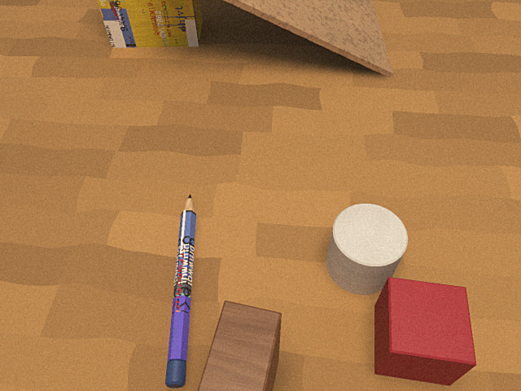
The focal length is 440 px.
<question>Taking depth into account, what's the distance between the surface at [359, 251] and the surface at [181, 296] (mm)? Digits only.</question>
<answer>96</answer>
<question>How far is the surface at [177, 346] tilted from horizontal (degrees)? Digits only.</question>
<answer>2</answer>
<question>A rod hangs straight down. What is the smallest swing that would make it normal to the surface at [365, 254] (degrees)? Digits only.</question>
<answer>0</answer>
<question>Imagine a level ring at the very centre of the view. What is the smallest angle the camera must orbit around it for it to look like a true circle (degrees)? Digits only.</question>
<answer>37</answer>
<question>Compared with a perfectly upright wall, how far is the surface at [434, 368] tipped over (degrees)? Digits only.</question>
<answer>0</answer>
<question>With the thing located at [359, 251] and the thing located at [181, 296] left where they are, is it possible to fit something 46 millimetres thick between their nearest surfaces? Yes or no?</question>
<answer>yes</answer>
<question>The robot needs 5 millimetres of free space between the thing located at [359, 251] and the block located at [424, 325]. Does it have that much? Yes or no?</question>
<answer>yes</answer>
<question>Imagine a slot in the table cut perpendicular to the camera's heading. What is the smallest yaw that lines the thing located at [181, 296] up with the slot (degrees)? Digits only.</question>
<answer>88</answer>
